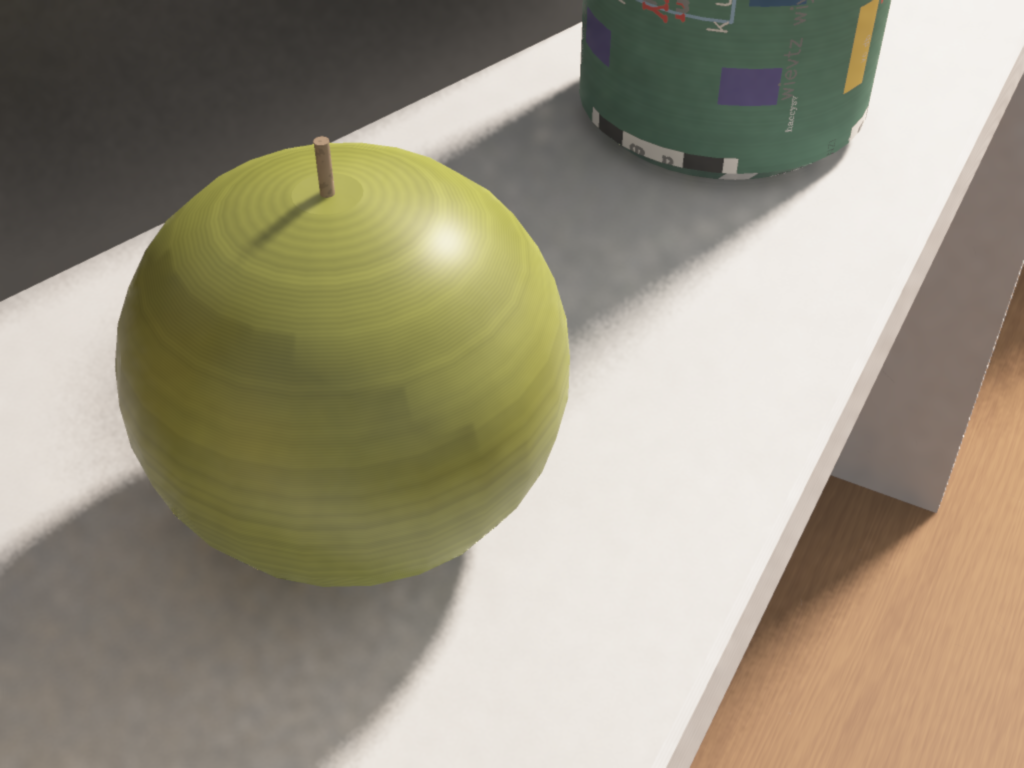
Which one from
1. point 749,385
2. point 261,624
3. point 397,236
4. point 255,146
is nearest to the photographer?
point 397,236

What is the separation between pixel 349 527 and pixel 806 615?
85.4 centimetres

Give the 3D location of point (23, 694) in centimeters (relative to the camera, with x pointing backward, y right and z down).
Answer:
(-23.4, -8.8, 5.6)

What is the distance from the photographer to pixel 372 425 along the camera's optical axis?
203mm

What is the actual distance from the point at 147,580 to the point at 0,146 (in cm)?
11.0

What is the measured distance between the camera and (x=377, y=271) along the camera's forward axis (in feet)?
0.674

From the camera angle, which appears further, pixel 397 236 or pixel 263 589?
pixel 263 589

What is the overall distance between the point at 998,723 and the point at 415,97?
75.4cm

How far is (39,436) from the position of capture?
281 millimetres

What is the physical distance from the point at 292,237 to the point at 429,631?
3.18 inches

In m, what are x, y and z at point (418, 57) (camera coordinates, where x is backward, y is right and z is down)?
(-0.371, -0.027, -0.094)

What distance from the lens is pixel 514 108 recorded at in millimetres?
377

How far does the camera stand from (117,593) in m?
0.250

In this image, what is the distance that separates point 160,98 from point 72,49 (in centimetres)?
2.8

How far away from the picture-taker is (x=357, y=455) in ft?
0.667

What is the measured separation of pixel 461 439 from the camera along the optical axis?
0.209 m

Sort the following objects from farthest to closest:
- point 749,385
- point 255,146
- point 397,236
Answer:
point 255,146 > point 749,385 > point 397,236

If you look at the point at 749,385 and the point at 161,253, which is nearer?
the point at 161,253

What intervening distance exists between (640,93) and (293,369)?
16.9cm

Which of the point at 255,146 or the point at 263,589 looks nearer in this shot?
the point at 263,589

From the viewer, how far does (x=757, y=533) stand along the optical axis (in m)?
0.261

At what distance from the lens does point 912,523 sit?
107.8cm

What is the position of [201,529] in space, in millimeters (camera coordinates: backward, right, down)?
(-223, -53, 25)
